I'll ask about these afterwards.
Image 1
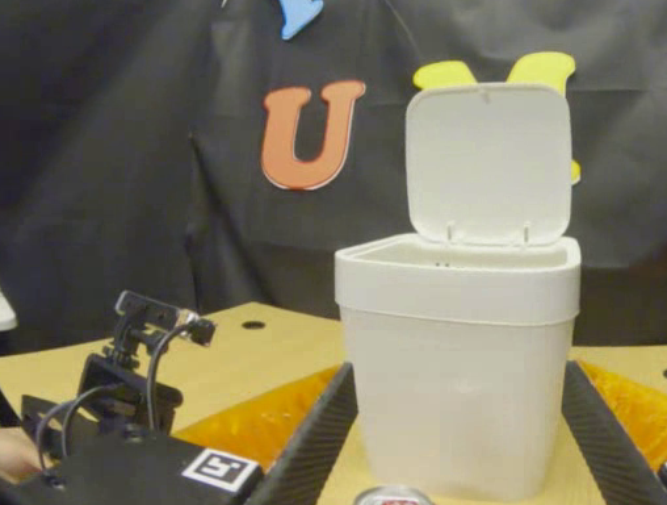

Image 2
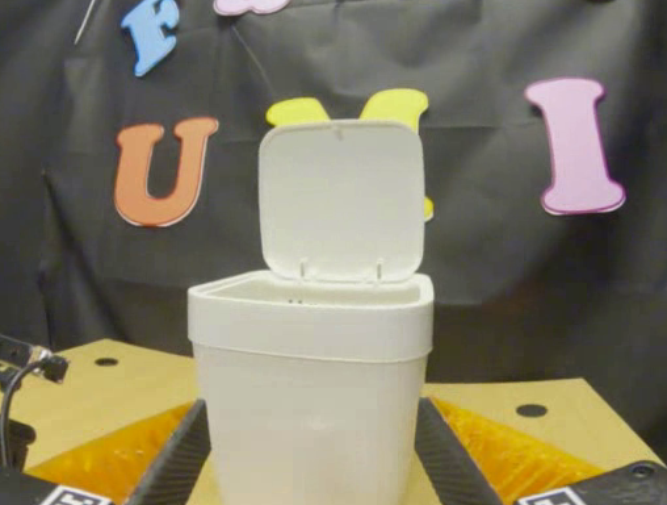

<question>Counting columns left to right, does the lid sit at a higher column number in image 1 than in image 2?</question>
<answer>Yes.</answer>
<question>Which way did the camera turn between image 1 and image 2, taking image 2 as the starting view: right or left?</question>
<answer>Left.</answer>
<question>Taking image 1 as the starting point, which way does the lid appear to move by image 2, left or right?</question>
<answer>Left.</answer>
